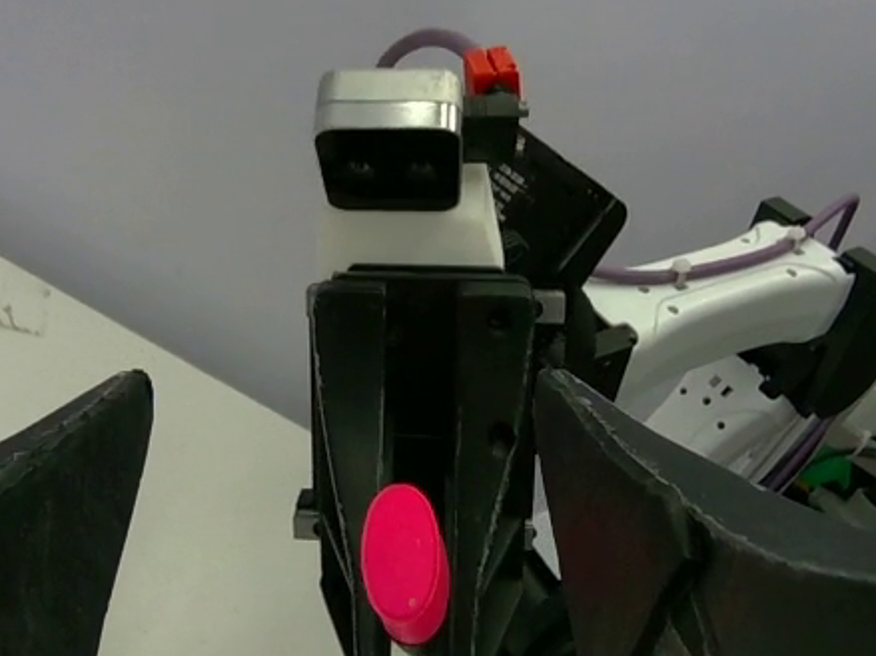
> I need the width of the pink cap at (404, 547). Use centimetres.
2 centimetres.
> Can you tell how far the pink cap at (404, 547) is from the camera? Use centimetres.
16 centimetres.
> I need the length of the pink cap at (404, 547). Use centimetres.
3 centimetres.
